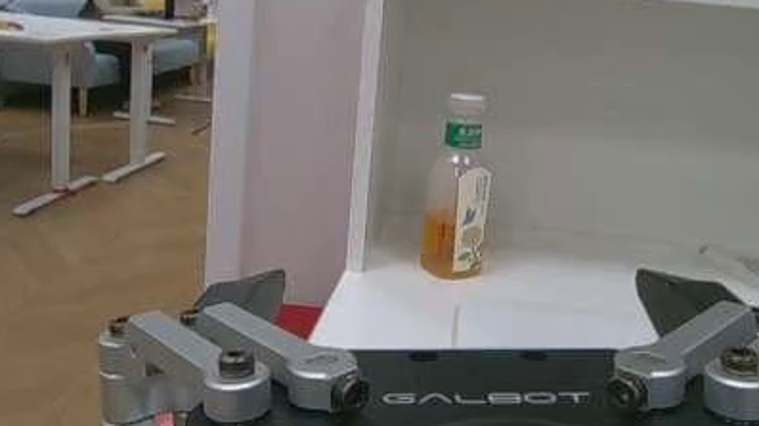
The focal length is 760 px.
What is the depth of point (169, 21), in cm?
485.1
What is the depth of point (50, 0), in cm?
477.0
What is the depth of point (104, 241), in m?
2.798
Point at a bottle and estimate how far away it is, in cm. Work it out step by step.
Position in the image: (461, 182)
Edges: (449, 278), (469, 94)
Span in the image = √((469 − 449)² + (278 − 94)²) = 185 px
Physical span ≈ 19.9 cm
Depth = focal length × physical span ÷ span in the image = 760 × 19.9 ÷ 185 = 81.8 cm
